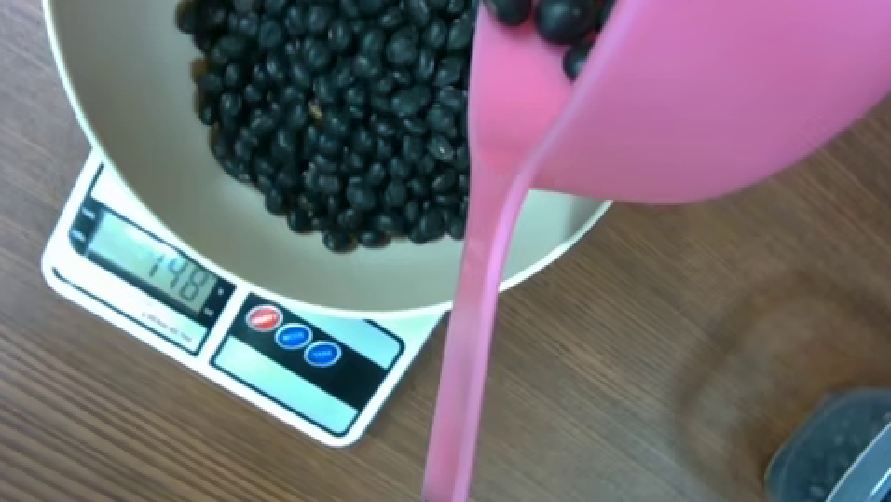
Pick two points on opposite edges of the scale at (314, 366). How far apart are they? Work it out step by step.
Physical span ≈ 15.3 cm
Edge pixels: (56, 227), (393, 386)
Apparent span = √((393 − 56)² + (386 − 227)²) = 373 px
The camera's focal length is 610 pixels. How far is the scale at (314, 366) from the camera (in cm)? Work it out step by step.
Distance from the camera = focal length × physical span / apparent span = 610 × 15.3 / 373 = 25.0 cm
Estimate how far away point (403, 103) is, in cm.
19.7
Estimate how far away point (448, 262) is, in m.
0.208
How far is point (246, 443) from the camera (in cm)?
28.8
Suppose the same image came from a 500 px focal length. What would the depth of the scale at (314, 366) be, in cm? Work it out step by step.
Distance from the camera = focal length × physical span / apparent span = 500 × 15.3 / 373 = 20.5 cm
